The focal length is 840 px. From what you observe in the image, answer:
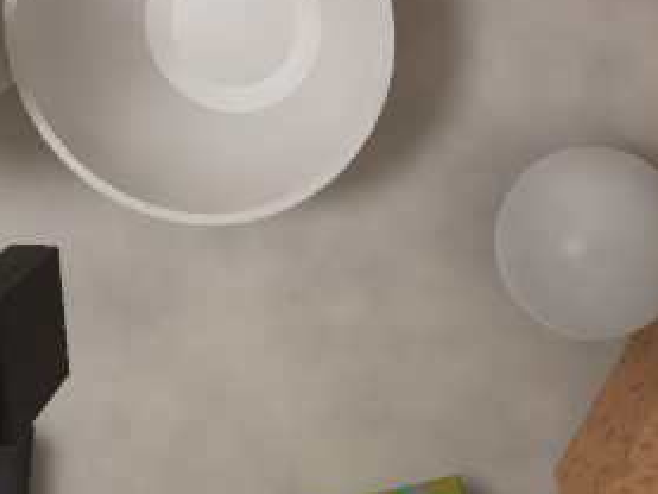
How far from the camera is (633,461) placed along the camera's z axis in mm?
252

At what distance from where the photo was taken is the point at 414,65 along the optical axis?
0.852 feet

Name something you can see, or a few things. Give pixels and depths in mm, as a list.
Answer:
- ball (592, 243): 216 mm
- bowl (198, 29): 260 mm

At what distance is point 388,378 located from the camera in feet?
0.98

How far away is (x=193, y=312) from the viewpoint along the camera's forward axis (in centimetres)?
29.8

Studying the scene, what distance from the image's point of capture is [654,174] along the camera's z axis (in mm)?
228

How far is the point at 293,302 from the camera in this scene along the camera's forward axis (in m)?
0.29

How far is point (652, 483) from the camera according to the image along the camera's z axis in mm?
254
